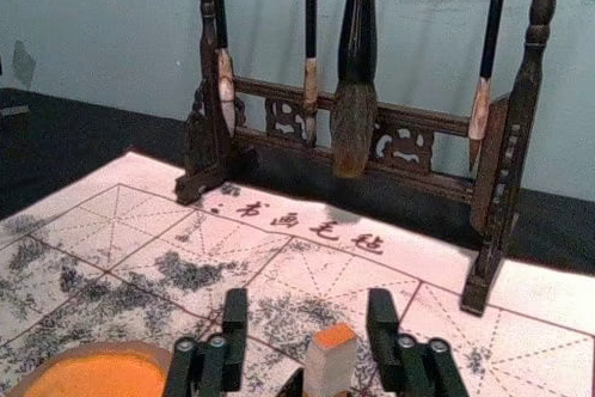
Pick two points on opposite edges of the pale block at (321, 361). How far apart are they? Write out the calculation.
Actual span ≈ 2.0 cm
Edges: (304, 360), (354, 364)
Span in pixels = √((354 − 304)² + (364 − 360)²) = 50 px
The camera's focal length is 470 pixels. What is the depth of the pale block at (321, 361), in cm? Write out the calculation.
Depth = focal length × actual span ÷ span in pixels = 470 × 2.0 ÷ 50 = 18.8 cm
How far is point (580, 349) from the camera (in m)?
0.260
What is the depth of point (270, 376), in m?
0.254
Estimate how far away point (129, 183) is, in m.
0.460
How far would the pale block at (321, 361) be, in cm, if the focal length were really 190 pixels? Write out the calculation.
Depth = focal length × actual span ÷ span in pixels = 190 × 2.0 ÷ 50 = 7.6 cm
